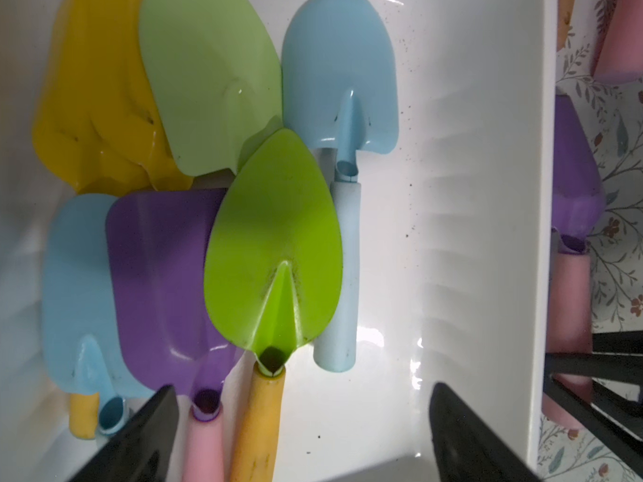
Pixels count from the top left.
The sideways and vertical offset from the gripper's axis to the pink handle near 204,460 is 48 mm to the left and 81 mm down.
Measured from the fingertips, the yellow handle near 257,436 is 85 mm away.
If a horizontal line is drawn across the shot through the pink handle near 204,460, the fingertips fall above it.
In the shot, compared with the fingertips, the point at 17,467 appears lower.
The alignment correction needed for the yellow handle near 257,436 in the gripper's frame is 22 mm to the left and 74 mm down.
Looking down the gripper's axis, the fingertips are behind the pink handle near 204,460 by 27 mm.
